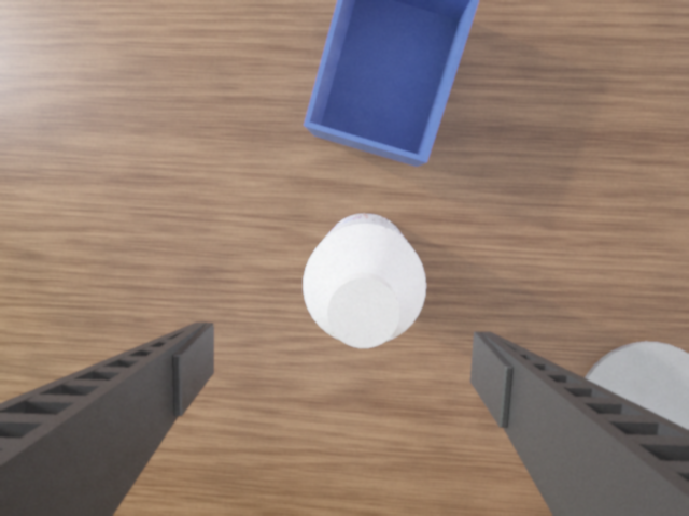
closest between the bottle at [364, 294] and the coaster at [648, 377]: the bottle
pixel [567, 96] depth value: 31.7 cm
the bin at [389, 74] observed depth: 31.8 cm
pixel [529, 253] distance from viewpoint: 33.6 cm
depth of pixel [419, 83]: 31.8 cm
